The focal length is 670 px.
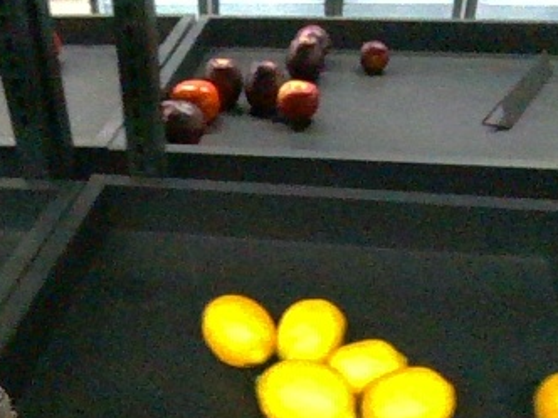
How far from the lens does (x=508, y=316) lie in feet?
2.534

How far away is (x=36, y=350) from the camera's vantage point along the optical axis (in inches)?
26.60

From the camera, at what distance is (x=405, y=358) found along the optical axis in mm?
704

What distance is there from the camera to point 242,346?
0.660 meters

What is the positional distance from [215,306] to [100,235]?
252 millimetres

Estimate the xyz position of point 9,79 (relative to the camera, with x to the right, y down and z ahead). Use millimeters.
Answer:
(-339, -162, 832)

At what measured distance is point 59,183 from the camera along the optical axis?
0.884 meters

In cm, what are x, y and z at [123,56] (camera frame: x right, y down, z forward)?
(-19.6, -19.1, 84.7)

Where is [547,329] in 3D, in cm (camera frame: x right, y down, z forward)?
(29.6, 13.5, 75.2)

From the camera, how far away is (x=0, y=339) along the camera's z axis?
0.623m

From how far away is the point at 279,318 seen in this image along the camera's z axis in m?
0.761

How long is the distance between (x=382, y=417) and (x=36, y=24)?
614 millimetres

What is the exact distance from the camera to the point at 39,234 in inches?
31.15

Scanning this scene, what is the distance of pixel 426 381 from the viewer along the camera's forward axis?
59.4 cm
